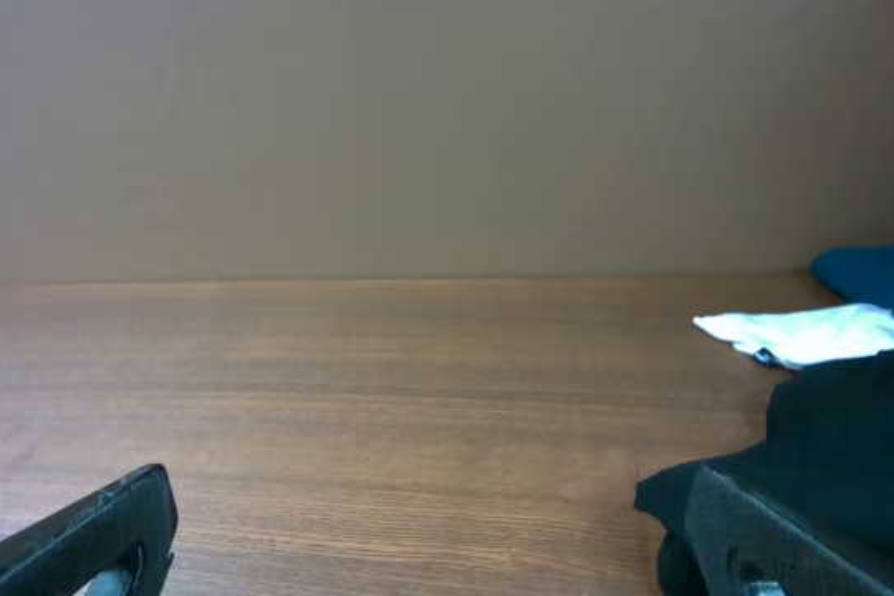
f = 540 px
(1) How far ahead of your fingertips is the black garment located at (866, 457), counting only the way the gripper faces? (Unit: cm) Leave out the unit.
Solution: 15.4
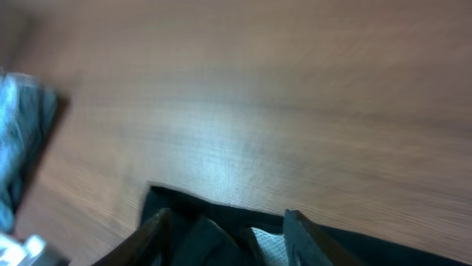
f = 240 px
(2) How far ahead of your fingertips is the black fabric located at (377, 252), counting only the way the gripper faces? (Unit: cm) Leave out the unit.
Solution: 3.3
